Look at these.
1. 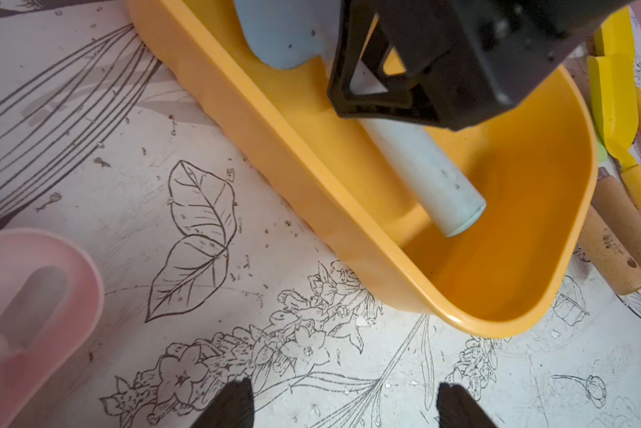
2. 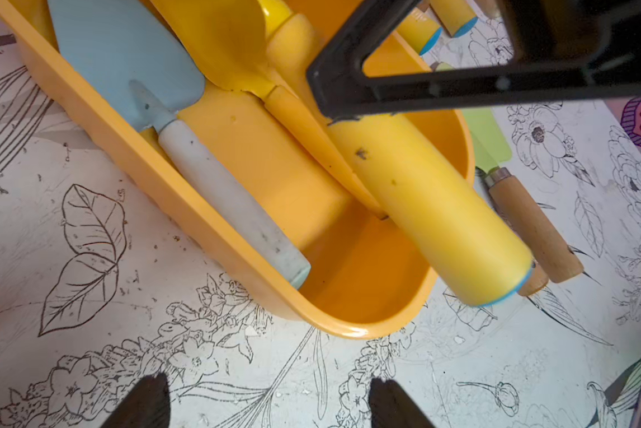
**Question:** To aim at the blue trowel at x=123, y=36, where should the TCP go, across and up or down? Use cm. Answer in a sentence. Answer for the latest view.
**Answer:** Correction is 7.7 cm left and 6.4 cm up.

